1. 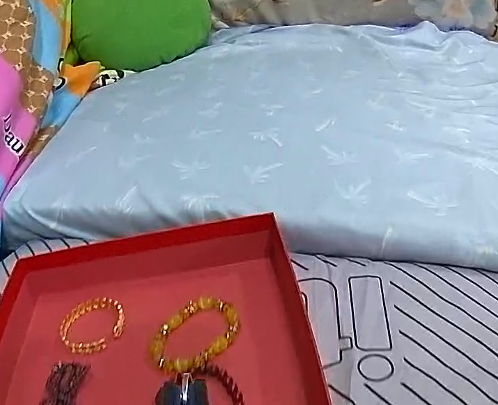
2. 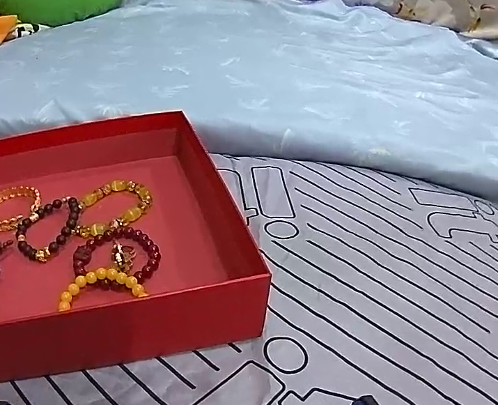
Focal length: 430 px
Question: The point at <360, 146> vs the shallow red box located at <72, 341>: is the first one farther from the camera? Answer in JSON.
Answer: {"result": true}

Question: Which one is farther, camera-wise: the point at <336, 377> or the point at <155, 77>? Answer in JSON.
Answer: {"result": "point at <155, 77>"}

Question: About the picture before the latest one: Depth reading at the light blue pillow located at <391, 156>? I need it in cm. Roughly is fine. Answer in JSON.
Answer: {"result_cm": 47}

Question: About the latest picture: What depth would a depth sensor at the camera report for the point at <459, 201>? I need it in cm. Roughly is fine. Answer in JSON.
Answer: {"result_cm": 41}

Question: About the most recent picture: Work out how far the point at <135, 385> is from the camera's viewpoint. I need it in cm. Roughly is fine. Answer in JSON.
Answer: {"result_cm": 21}

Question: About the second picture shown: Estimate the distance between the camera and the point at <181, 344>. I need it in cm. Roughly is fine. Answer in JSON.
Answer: {"result_cm": 22}

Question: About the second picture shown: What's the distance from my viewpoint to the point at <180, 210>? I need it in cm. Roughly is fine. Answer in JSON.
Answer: {"result_cm": 35}

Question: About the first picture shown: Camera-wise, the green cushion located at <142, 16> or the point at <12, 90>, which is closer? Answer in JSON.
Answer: {"result": "point at <12, 90>"}

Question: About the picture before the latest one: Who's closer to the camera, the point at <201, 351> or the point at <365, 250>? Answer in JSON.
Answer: {"result": "point at <201, 351>"}

